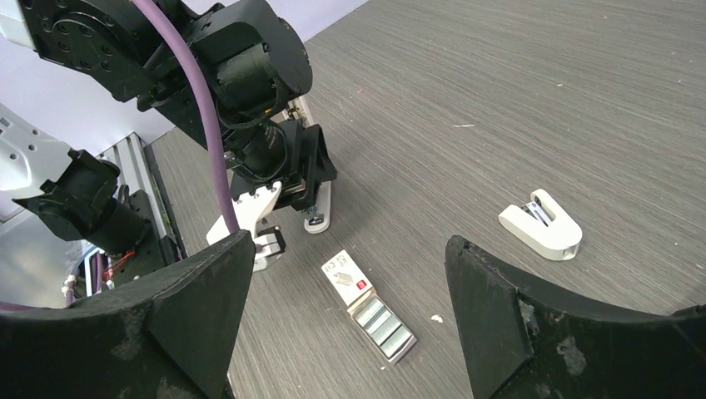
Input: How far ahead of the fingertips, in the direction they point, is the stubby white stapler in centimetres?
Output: 10.2 cm
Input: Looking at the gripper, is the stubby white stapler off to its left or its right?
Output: right
